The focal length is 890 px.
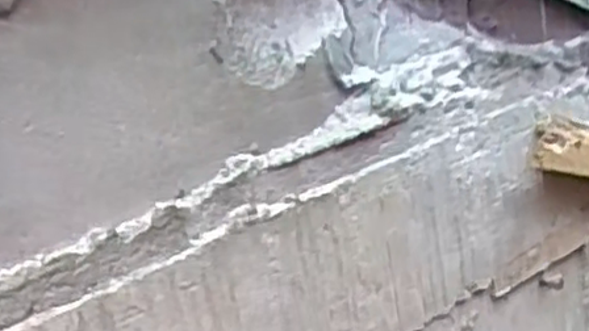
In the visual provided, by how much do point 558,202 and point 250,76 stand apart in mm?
488

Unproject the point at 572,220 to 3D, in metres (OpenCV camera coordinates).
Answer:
(0.348, 0.068, 1.109)

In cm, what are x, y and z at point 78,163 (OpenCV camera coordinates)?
(-16.2, -0.1, 66.8)

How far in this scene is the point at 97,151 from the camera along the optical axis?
67.6cm

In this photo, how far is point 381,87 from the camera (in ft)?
2.814

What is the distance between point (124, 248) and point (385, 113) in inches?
11.83

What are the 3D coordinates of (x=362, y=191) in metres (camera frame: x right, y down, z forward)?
(0.064, 0.024, 0.845)

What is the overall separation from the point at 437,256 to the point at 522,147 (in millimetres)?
189

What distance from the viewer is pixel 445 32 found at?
3.045 ft

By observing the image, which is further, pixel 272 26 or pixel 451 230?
pixel 451 230

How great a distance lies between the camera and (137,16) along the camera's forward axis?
66.2 cm

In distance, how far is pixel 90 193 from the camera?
2.231ft

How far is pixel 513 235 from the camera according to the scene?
102.3 centimetres

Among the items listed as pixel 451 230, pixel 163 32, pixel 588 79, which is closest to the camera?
pixel 163 32

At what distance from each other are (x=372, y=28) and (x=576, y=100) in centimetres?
36.4

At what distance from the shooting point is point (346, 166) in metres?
0.830

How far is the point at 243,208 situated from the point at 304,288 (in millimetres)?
99

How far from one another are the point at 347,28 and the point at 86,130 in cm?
28.8

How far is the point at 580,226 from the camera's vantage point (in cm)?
112.7

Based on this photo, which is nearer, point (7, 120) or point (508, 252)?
point (7, 120)

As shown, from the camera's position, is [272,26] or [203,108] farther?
[272,26]

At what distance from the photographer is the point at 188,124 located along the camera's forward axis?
0.718m

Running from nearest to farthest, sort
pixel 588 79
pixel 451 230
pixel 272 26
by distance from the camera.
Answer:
1. pixel 272 26
2. pixel 451 230
3. pixel 588 79
